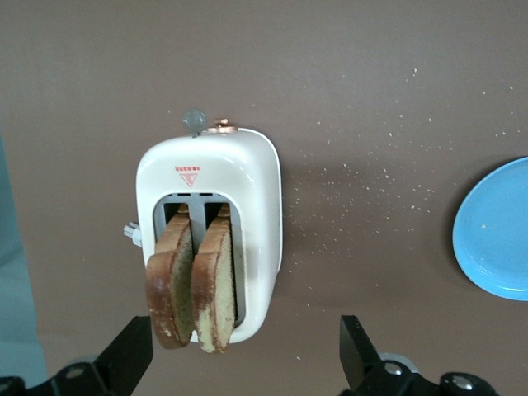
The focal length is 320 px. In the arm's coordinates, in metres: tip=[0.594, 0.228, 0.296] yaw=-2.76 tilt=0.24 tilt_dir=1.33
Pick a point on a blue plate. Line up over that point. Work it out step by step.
Blue plate: pixel (490, 231)
Where the gripper would land: (289, 185)
Gap right in the image: about 0.272 m
Gap up in the image: about -0.058 m
Image right, in the arm's axes = (cos(yaw), sin(yaw)) = (cos(-2.76), sin(-2.76)) = (-0.928, -0.372)
Image up, in the arm's axes = (-sin(yaw), cos(yaw)) = (0.372, -0.928)
Move = gap right * image right + gap up * image up = 0.272 * (-0.928, -0.372) + (-0.058) * (0.372, -0.928) = (-0.274, -0.047) m
New position = tip + move = (0.594, 0.228) + (-0.274, -0.047) = (0.320, 0.181) m
Distance to move = sqrt((-0.274)^2 + (-0.047)^2) = 0.278 m
Lined up to begin with (within 0.02 m)? 0.278 >= 0.02, so no
